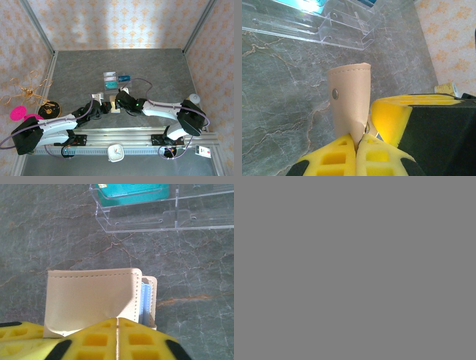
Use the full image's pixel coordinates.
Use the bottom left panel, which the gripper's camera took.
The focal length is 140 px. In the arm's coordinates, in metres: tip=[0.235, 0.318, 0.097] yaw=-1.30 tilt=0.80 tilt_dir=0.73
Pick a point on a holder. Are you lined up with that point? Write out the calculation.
Holder: at (93, 294)
Where the gripper would land if lowered vertically: (148, 316)
Offset right in the image: about -0.011 m
Offset up in the image: about 0.019 m
Image right, in the arm's axes = (cos(yaw), sin(yaw)) = (cos(-1.30), sin(-1.30)) = (0.267, -0.964)
Image up, in the arm's axes = (-sin(yaw), cos(yaw)) = (0.964, 0.267)
Move = offset right * image right + offset up * image up = -0.011 * (0.267, -0.964) + 0.019 * (0.964, 0.267) = (0.015, 0.016) m
Target = tip + move = (0.235, 0.318) + (0.015, 0.016) = (0.250, 0.334) m
Length of the move = sqrt(0.015^2 + 0.016^2) = 0.022 m
Lined up (within 0.02 m)? 0.022 >= 0.02, so no
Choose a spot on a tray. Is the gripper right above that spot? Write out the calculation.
Tray: at (153, 220)
Where the gripper would land if lowered vertically: (148, 316)
Offset right in the image: about 0.014 m
Offset up in the image: about 0.121 m
Image right, in the arm's axes = (cos(yaw), sin(yaw)) = (cos(-1.30), sin(-1.30)) = (0.267, -0.964)
Image up, in the arm's axes = (-sin(yaw), cos(yaw)) = (0.964, 0.267)
Move = offset right * image right + offset up * image up = 0.014 * (0.267, -0.964) + 0.121 * (0.964, 0.267) = (0.120, 0.019) m
Target = tip + move = (0.235, 0.318) + (0.120, 0.019) = (0.355, 0.337) m
Length of the move = sqrt(0.120^2 + 0.019^2) = 0.121 m
Lined up (within 0.02 m)? 0.121 >= 0.02, so no
